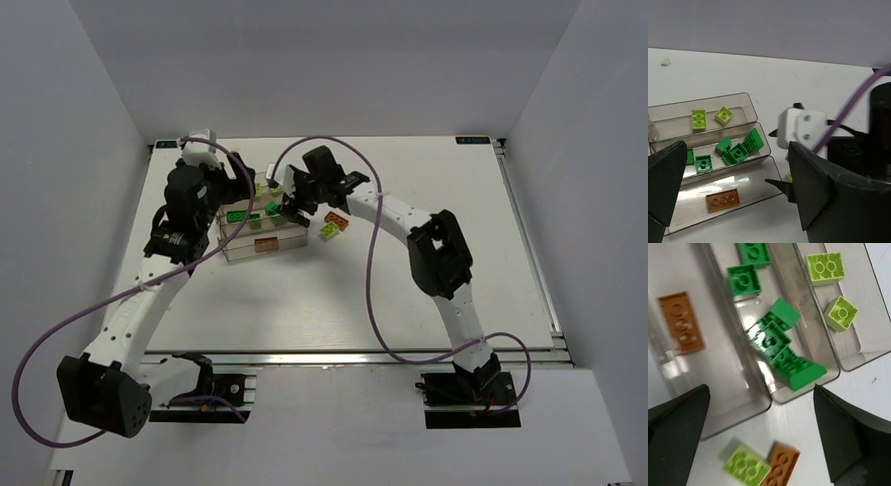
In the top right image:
<question>Can you confirm the flat orange plate @ (721, 200) lies to the right of the end effector?</question>
<answer>No</answer>
<question>By how much should the gripper move forward to bring its tips level with the flat orange plate @ (721, 200)? Answer in a sentence.</question>
<answer>The flat orange plate @ (721, 200) lies ahead of the gripper tips, along the gripper axis, by 50 mm.</answer>
